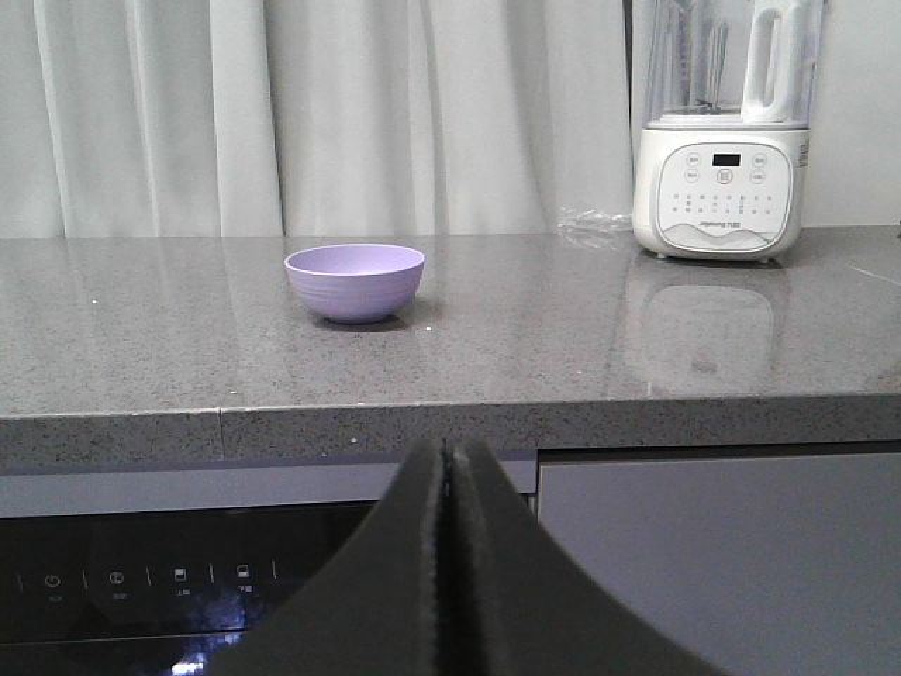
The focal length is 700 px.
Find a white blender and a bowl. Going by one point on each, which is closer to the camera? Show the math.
White blender: at (729, 85), depth ~ 89.0 cm
Bowl: at (348, 282), depth ~ 61.2 cm
Comparison: 61.2 < 89.0
Closer: bowl
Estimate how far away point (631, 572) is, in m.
0.563
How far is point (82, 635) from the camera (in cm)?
55.1
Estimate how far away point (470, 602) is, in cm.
7.9
